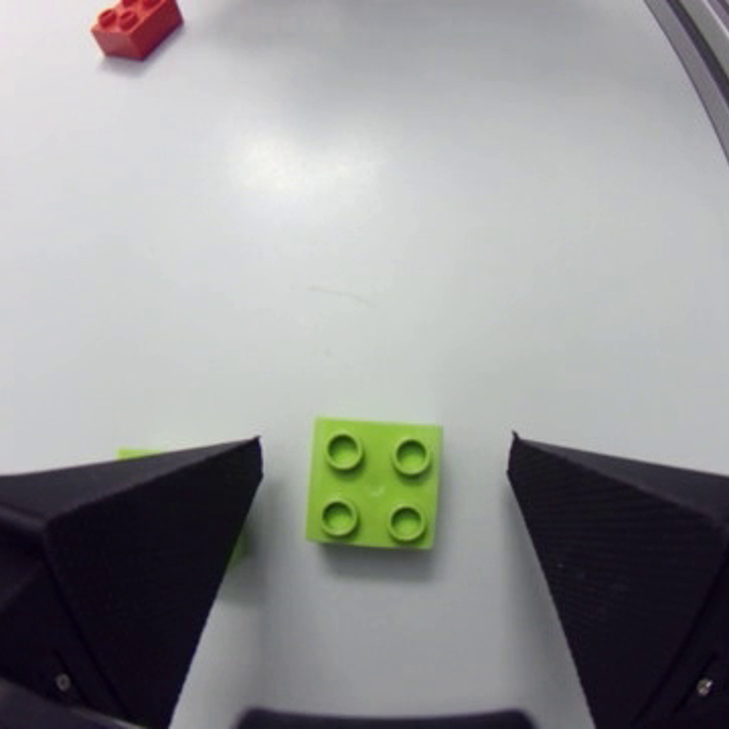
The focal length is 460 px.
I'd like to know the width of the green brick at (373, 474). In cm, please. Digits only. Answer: 3.0
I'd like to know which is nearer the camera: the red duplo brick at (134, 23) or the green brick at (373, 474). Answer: green brick
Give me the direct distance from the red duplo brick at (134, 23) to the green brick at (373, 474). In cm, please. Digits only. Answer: 20.5
